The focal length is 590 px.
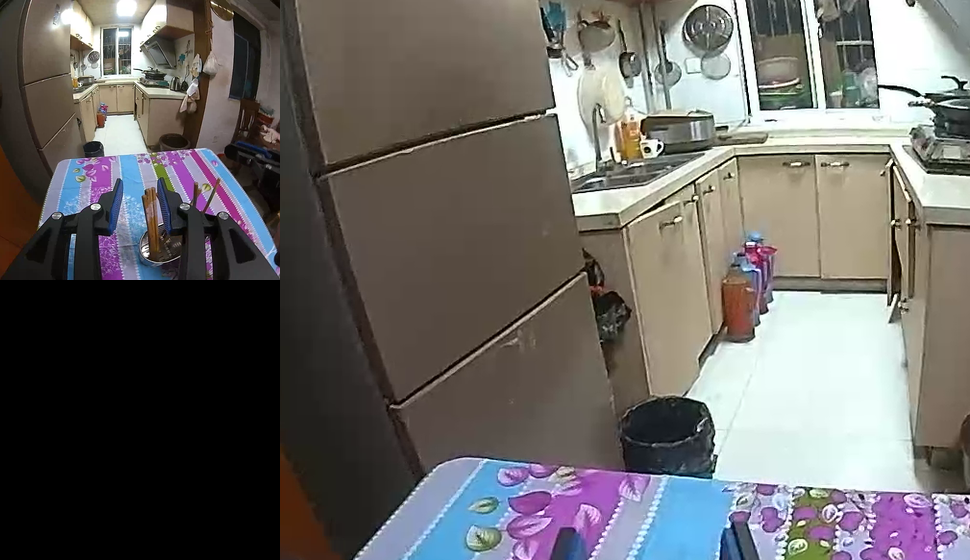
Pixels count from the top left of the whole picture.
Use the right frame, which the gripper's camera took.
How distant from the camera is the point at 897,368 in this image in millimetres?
2163

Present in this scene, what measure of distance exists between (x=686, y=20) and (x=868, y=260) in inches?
66.17

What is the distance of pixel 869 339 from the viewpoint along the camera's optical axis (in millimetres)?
2459

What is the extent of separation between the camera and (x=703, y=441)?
1517 mm

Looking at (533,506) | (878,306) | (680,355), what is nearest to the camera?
(533,506)

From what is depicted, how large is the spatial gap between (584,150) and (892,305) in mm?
1633

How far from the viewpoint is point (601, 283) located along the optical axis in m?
1.754

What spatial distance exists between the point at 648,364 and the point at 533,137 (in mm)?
938

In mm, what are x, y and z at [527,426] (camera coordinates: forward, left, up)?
(1085, 187, -274)

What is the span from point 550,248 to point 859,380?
1.516m

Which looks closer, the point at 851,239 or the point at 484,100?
the point at 484,100

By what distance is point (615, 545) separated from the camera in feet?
1.670

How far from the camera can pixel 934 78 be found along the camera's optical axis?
2765 millimetres

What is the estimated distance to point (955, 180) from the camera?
1612 mm

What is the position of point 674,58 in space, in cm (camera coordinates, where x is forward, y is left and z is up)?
(328.2, -26.9, 131.2)

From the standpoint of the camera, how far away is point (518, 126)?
3.494 ft

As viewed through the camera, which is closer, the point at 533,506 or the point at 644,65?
the point at 533,506

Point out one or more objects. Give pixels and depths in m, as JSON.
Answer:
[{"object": "tall brown fridge", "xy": [421, 153], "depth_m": 0.855}]
